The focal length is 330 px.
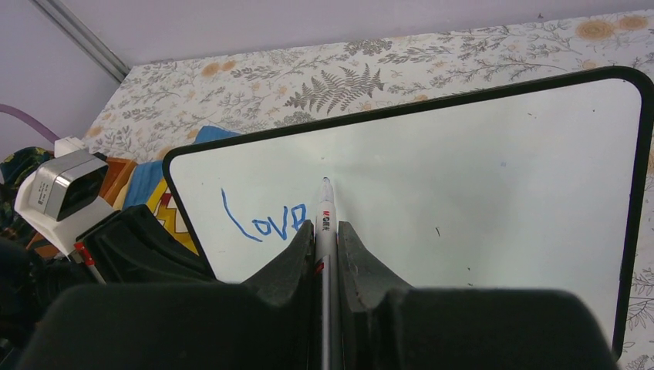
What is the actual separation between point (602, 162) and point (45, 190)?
1.142ft

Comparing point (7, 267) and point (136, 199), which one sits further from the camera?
point (136, 199)

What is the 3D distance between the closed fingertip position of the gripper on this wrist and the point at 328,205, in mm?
13

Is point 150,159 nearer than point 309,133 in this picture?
No

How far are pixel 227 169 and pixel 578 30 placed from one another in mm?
485

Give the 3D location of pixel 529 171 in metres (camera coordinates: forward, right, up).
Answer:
(0.188, 0.113, 0.010)

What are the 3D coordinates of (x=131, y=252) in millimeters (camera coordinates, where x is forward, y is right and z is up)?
(262, -158, -50)

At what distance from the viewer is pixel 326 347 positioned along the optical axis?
9.0 cm

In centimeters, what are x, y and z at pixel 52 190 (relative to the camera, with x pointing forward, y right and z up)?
(22.9, -19.3, -0.1)

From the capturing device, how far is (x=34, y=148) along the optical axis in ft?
1.808

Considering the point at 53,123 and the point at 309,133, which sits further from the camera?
the point at 53,123

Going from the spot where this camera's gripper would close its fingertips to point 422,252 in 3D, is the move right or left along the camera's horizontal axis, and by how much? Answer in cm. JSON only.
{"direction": "right", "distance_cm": 6.3}

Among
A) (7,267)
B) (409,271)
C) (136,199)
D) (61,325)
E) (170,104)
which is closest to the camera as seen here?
(61,325)

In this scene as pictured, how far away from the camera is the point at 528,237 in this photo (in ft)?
0.669

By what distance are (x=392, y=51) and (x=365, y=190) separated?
376 mm

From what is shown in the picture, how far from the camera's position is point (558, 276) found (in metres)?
0.210

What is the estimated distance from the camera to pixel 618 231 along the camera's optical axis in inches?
7.48

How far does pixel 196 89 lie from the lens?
24.40 inches

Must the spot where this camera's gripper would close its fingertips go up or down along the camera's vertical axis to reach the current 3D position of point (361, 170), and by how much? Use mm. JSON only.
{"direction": "up", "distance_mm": 30}

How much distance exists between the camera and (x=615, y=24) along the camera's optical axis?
1.379 feet

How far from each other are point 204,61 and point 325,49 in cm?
26.2

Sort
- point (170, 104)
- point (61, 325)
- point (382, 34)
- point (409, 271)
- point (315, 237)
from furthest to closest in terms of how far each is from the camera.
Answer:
point (170, 104) → point (382, 34) → point (409, 271) → point (315, 237) → point (61, 325)

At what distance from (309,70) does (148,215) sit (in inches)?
14.20

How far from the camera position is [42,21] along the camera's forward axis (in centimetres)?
61.6

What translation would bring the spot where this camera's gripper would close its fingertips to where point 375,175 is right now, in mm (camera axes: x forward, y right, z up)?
(62, 29, 27)

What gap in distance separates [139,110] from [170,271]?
486 mm

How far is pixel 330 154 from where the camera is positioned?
0.213 metres
